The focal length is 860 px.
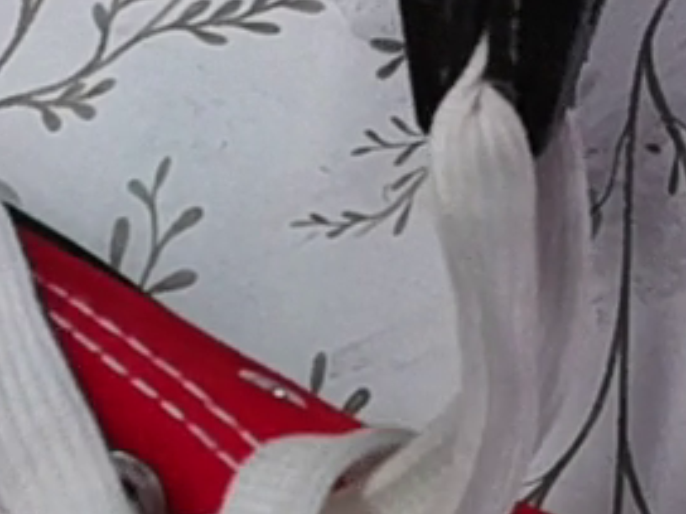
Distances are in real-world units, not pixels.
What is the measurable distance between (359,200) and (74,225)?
0.047 m

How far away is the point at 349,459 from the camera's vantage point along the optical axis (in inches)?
2.45

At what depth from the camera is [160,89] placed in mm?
142

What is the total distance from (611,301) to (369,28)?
0.063m

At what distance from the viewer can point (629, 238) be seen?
141 mm

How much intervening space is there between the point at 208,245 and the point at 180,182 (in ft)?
0.038

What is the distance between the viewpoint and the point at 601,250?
140mm

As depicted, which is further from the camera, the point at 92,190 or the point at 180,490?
the point at 92,190

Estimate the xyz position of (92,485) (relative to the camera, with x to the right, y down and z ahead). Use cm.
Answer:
(-2.2, 2.0, 7.1)

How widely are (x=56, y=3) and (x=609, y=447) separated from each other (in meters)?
0.122

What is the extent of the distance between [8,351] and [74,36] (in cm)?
8.4

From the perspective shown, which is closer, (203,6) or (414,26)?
(414,26)

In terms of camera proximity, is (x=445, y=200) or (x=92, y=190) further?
(x=92, y=190)

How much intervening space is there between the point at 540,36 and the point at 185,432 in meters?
0.049

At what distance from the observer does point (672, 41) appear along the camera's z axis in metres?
0.152

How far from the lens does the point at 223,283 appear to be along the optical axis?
13.4 centimetres

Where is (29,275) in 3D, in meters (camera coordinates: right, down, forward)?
(-0.031, 0.002, 0.082)

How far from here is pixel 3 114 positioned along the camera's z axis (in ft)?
0.458

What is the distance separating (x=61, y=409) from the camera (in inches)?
2.94

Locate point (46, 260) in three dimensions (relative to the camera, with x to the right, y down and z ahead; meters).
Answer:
(-0.032, 0.000, 0.089)

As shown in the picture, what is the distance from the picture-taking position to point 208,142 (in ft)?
0.461
